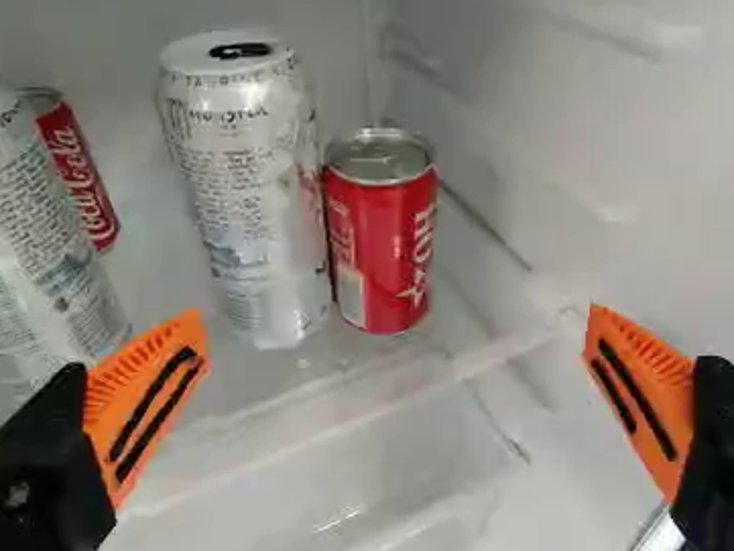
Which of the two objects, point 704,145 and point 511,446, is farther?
point 511,446

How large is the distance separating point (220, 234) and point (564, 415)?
25.0 centimetres

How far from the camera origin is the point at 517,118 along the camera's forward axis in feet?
0.890

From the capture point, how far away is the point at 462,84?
1.011 feet

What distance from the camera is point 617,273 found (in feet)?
0.798

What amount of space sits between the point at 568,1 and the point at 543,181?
97 mm

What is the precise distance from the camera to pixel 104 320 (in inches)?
10.01

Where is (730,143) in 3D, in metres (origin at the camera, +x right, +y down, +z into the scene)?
(0.136, -0.049, 0.167)

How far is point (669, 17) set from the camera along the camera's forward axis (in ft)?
0.554

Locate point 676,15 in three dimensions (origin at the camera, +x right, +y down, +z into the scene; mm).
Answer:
(118, -99, 167)

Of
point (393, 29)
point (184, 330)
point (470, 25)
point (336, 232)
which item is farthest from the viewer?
point (393, 29)

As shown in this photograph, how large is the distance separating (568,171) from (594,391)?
0.440ft

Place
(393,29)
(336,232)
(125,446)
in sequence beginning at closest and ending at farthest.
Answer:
(125,446)
(336,232)
(393,29)

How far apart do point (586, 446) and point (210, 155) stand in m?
0.287

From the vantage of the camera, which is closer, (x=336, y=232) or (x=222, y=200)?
(x=222, y=200)

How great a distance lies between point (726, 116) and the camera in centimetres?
16.5

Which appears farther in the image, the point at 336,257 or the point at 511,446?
the point at 511,446

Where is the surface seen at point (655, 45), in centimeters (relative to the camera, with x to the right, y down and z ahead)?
(11.7, -9.2, 17.8)

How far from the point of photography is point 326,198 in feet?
0.784

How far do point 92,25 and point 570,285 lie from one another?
0.359 m

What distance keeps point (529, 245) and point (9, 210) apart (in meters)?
0.265

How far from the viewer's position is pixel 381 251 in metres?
0.236

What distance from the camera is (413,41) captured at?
13.77 inches
